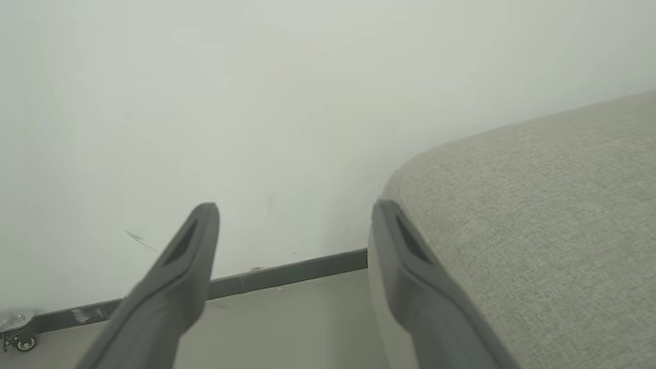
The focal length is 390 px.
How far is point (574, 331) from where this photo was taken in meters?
0.19

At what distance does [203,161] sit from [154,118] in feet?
0.34

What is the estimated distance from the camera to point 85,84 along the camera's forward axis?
56.9cm

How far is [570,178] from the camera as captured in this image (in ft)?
0.94

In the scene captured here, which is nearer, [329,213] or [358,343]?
[358,343]

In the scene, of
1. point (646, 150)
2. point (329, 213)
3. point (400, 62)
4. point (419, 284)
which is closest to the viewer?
point (419, 284)

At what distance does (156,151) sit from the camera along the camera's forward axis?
627 millimetres

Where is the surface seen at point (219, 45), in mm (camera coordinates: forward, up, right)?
(570, 202, -158)

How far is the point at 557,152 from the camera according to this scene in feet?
1.07

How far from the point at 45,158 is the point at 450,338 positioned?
738 millimetres

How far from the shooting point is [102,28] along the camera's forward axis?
1.776 feet

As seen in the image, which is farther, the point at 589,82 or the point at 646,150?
the point at 589,82

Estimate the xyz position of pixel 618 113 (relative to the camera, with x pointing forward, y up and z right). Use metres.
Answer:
(0.363, 0.059, 0.245)

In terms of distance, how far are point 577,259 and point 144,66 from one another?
22.76 inches

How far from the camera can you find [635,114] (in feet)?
1.15

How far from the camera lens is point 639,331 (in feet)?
0.59

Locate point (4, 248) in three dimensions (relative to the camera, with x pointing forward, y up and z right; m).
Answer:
(0.668, -0.120, -0.634)

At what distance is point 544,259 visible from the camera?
0.763 feet

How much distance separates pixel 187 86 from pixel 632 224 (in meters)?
0.55

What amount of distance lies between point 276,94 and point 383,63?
164 mm

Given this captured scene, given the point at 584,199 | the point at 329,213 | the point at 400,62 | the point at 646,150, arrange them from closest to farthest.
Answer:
the point at 584,199 → the point at 646,150 → the point at 400,62 → the point at 329,213

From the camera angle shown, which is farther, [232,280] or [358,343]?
[232,280]

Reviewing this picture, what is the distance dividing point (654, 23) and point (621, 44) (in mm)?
47
